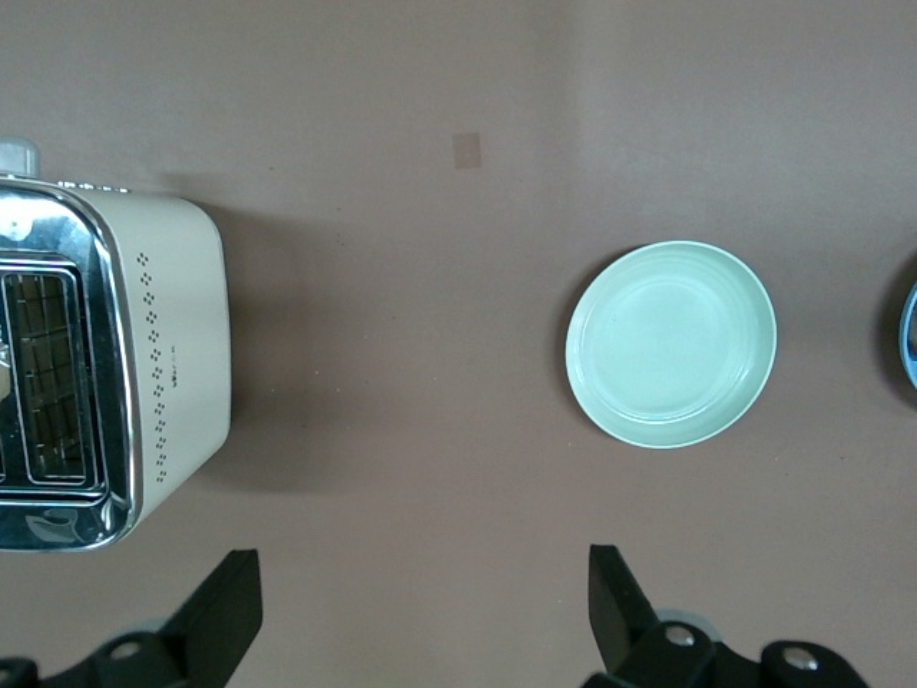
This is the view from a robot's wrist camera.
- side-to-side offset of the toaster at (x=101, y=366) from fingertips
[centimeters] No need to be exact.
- Left 22cm
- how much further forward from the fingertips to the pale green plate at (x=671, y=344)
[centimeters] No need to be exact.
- 37cm
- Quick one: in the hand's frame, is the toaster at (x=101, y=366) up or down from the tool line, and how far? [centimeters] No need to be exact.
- Up 4cm
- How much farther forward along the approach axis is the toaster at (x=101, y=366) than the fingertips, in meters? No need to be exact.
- 0.19m
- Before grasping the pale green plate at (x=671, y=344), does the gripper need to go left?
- No
